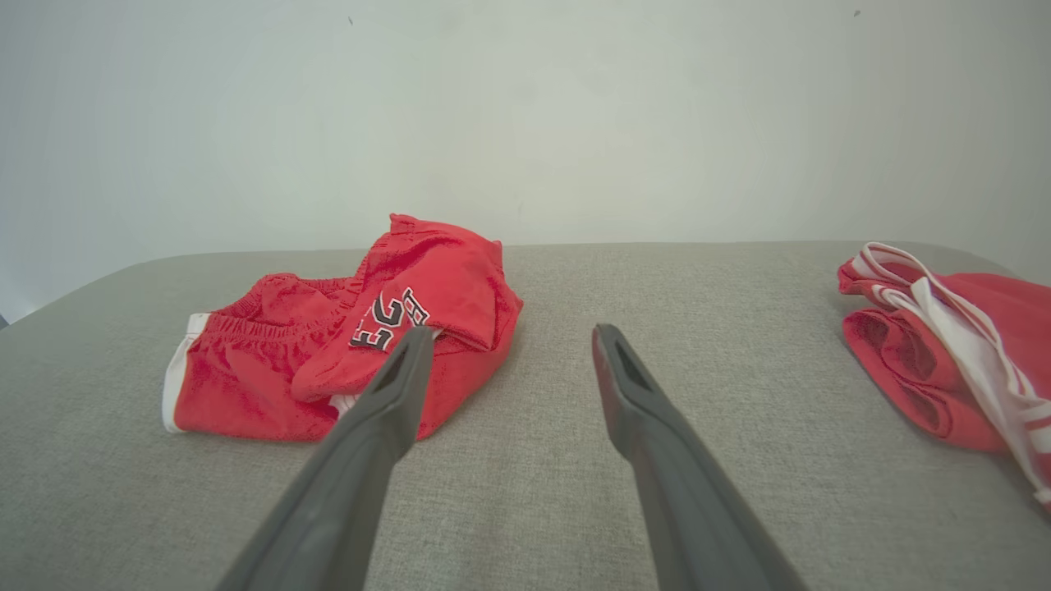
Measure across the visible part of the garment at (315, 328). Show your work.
Actual span ≈ 21.2 cm
Opposite edges: (187, 331), (514, 324)
Span in pixels = √((514 − 187)² + (331 − 324)²) = 327 px
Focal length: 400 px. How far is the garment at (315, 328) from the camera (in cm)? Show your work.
Depth = focal length × actual span / span in pixels = 400 × 21.2 / 327 = 25.9 cm
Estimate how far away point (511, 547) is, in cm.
16.6
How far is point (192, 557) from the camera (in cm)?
17.4
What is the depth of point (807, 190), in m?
0.50
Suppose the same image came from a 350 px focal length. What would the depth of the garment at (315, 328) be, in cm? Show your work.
Depth = focal length × actual span / span in pixels = 350 × 21.2 / 327 = 22.7 cm
